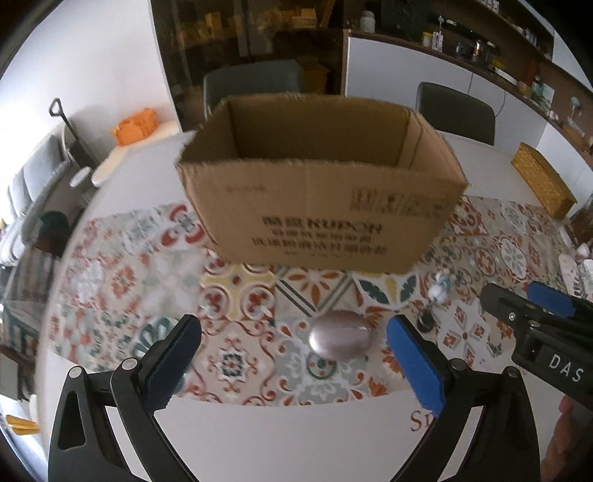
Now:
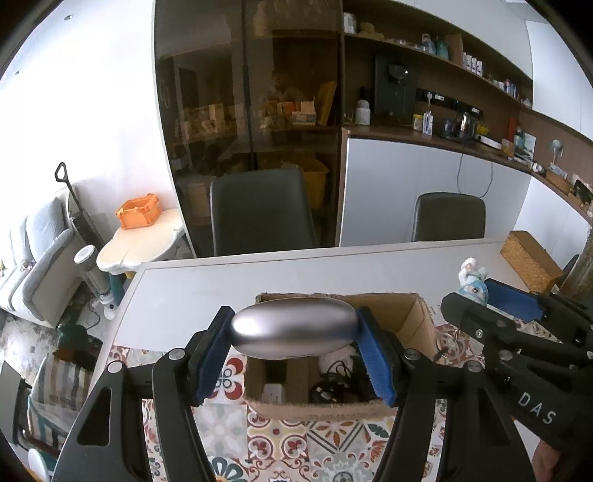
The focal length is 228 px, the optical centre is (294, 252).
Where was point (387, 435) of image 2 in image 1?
[387, 303]
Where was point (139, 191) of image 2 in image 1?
[135, 108]
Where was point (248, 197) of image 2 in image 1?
[243, 86]
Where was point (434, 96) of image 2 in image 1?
[446, 21]
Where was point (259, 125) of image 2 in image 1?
[257, 27]
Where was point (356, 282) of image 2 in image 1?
hidden
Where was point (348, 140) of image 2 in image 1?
[350, 39]
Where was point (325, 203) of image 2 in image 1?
hidden
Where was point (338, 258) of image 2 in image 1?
hidden
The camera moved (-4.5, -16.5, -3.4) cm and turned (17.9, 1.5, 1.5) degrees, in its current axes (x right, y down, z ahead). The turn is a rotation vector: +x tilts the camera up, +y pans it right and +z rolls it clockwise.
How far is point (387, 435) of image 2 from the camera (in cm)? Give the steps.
In image 1: (387, 303)
Lens distortion: too large to triangulate
Depth by eye ~ 25.2 cm
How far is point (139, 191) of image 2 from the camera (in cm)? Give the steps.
In image 1: (135, 108)
Lens distortion: too large to triangulate
Depth by eye ~ 132.9 cm
